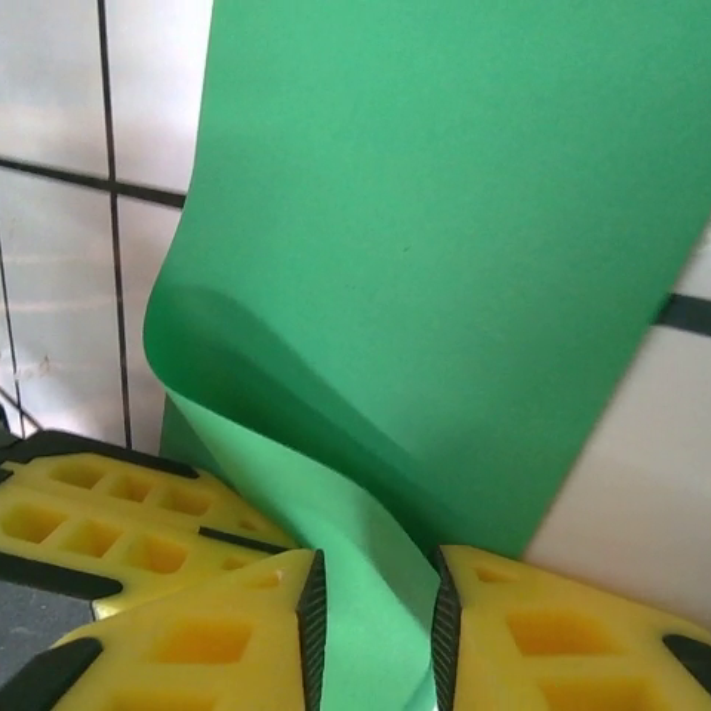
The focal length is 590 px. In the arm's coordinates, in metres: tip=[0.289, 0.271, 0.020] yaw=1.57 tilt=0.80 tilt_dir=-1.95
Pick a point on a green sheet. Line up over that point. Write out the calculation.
Green sheet: pixel (452, 200)
Where the gripper would land: (405, 561)
Gap right in the image: about 0.009 m
Gap up in the image: about 0.058 m
Image right, in the arm's axes = (cos(yaw), sin(yaw)) = (cos(1.57), sin(1.57)) = (0.001, 1.000)
Image up, in the arm's axes = (-sin(yaw), cos(yaw)) = (-1.000, 0.001)
Move = gap right * image right + gap up * image up = 0.009 * (0.001, 1.000) + 0.058 * (-1.000, 0.001) = (-0.058, 0.009) m
New position = tip + move = (0.289, 0.271) + (-0.058, 0.009) = (0.231, 0.280) m
Distance to move = sqrt((-0.058)^2 + 0.009^2) = 0.059 m
Lined up before moving (within 0.02 m)? 0.059 >= 0.02, so no
